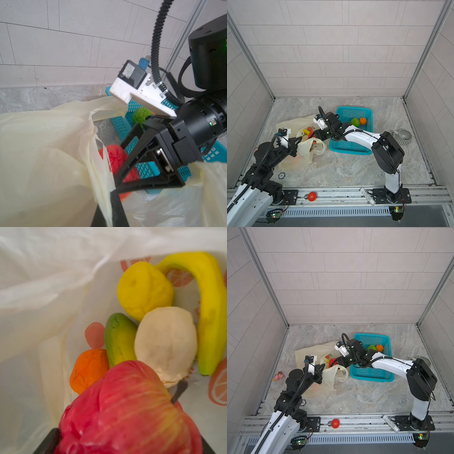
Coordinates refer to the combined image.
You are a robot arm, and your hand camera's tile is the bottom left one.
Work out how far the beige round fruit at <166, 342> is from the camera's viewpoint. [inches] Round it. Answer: 7 in
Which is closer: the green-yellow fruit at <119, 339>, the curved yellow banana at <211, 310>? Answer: the curved yellow banana
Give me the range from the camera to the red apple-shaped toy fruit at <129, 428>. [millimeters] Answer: 70 mm
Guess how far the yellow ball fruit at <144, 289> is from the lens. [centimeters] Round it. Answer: 21 cm
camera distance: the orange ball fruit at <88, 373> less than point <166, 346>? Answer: no
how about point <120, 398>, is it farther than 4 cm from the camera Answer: yes
